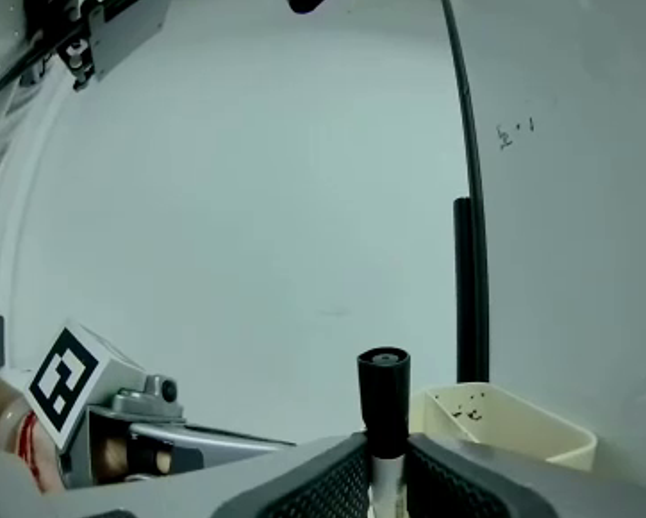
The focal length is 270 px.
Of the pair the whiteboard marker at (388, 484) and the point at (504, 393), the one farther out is the point at (504, 393).
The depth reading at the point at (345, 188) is 88 cm.
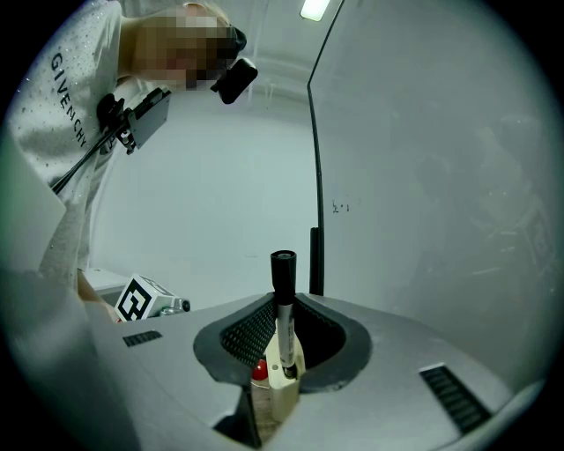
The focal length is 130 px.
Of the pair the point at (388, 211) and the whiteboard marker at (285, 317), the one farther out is the point at (388, 211).
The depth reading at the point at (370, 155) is 14 cm.
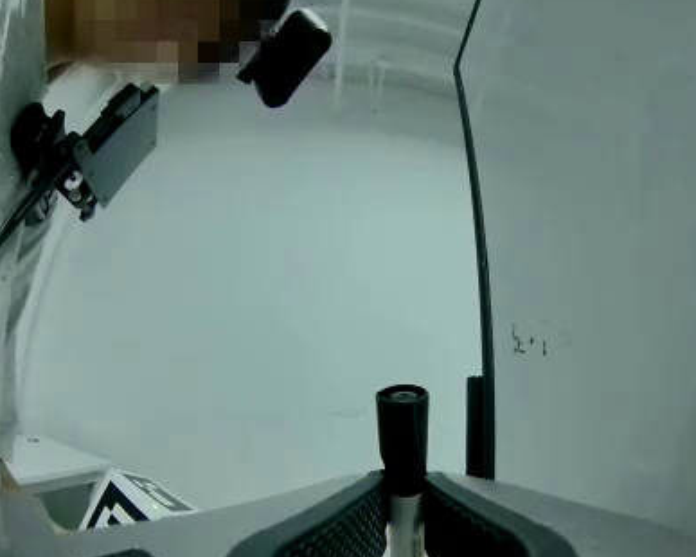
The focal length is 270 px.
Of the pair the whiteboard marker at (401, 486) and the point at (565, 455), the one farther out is the point at (565, 455).
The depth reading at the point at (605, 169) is 12 cm.
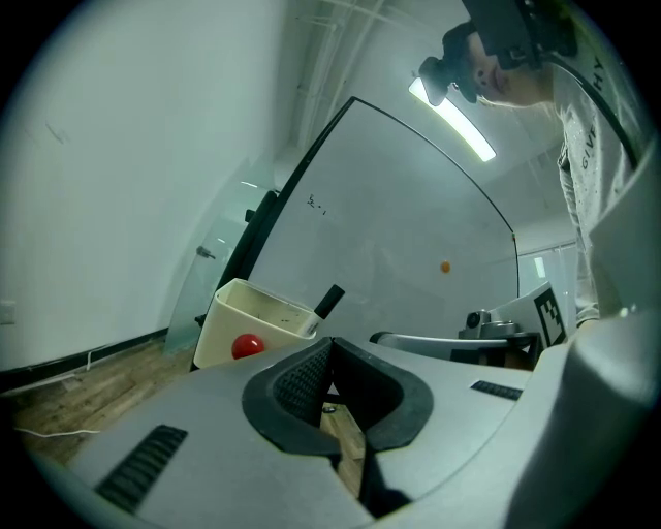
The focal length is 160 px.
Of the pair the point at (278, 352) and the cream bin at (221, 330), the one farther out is the cream bin at (221, 330).
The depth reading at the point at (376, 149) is 40 cm.
